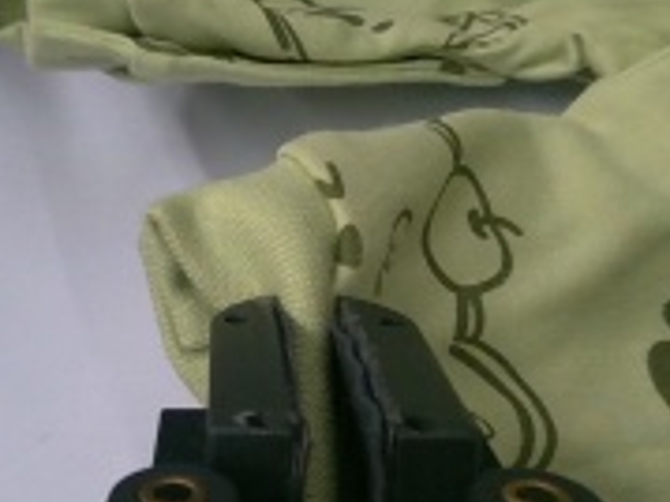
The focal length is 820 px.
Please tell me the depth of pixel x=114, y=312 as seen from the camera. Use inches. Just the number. 8.5
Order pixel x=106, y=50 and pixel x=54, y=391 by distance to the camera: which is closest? pixel x=106, y=50
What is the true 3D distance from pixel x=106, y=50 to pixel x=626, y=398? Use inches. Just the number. 5.0
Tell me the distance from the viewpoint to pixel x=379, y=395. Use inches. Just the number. 3.1
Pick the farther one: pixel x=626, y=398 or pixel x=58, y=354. pixel x=58, y=354
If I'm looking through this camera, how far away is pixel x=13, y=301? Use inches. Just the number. 8.9
